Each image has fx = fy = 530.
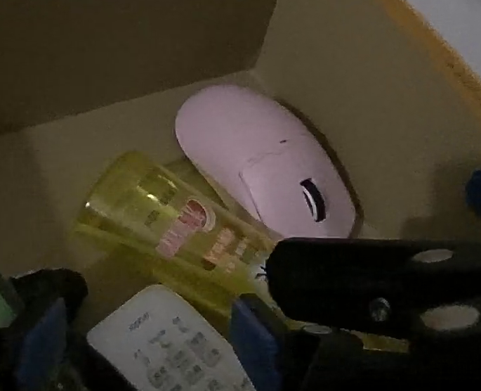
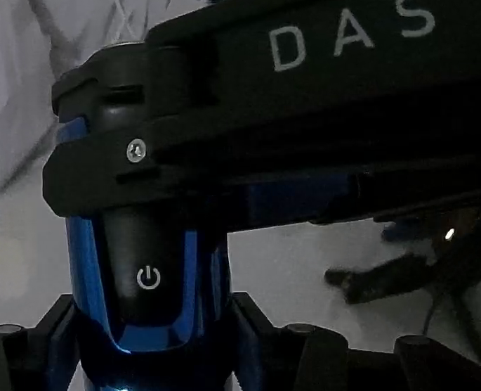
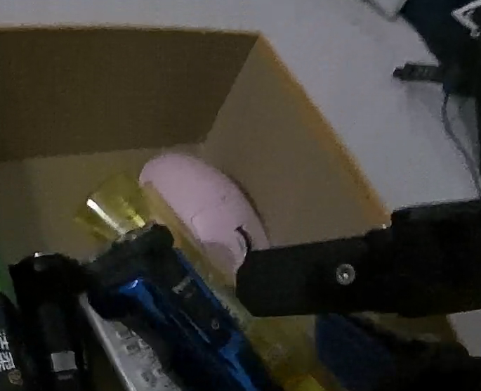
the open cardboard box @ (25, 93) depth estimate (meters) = 0.293
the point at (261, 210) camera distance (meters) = 0.374
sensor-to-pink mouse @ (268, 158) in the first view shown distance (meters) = 0.250
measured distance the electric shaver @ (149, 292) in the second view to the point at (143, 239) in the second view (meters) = 0.012
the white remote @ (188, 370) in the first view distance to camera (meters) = 0.196
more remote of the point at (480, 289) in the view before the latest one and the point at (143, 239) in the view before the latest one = point at (480, 289) in the view before the latest one
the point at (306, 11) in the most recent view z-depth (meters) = 0.727
